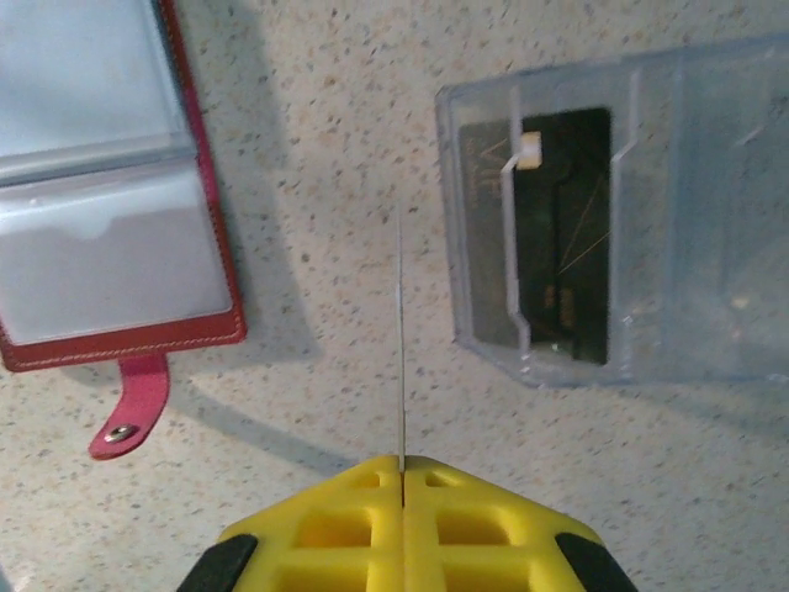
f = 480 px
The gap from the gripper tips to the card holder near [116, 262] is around 155 mm.
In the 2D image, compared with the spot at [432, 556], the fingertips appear higher.
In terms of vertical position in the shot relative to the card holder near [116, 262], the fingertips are further down.
